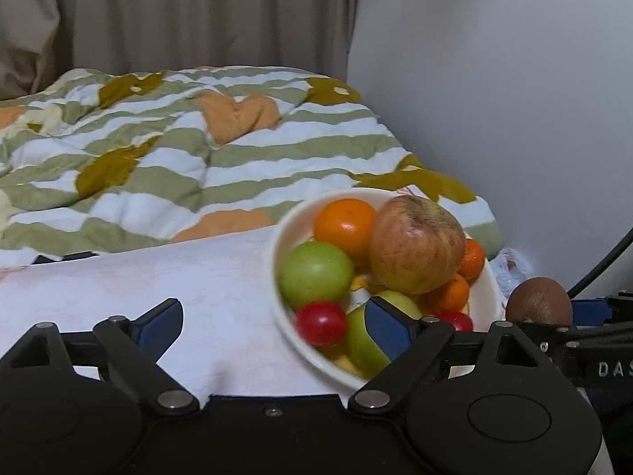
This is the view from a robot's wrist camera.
Moving a pointer leftward across the image, is the brown kiwi reached after the small red fruit at <320, 322>?
(a) yes
(b) no
b
If this image were mirrored top-to-bottom, would the brown kiwi then be to the left or right of the small red fruit at <320, 322>?
(a) left
(b) right
b
